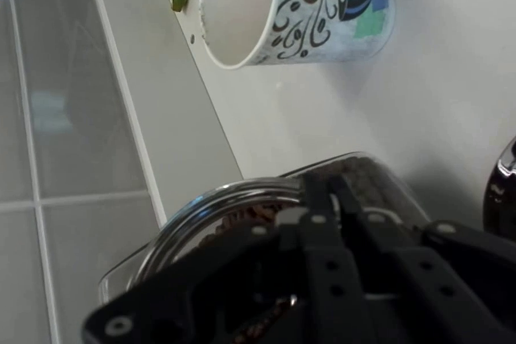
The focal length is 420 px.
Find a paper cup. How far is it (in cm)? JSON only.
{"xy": [296, 8], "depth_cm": 23.0}
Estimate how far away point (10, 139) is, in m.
0.390
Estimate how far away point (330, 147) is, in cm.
34.9
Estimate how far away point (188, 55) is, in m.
0.547
